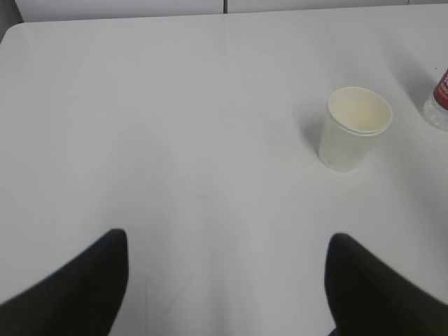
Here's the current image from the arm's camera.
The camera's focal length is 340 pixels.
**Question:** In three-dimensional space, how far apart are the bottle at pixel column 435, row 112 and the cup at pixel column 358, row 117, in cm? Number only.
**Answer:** 14.3

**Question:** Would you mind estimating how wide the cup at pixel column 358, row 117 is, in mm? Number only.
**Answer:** 61

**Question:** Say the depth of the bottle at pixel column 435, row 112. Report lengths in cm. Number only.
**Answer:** 46.3

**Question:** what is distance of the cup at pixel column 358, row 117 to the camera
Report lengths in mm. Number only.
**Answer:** 398

